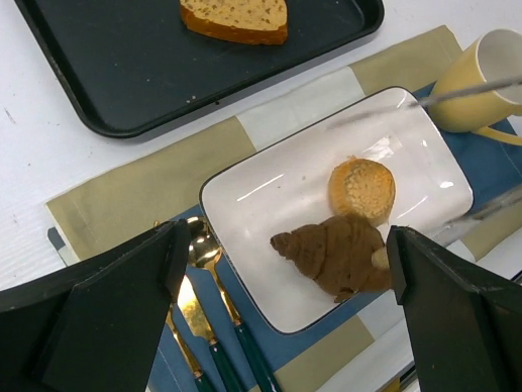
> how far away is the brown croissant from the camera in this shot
321 millimeters
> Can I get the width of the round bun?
61 millimeters
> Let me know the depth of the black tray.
371 millimeters
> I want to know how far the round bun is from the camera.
357 millimeters
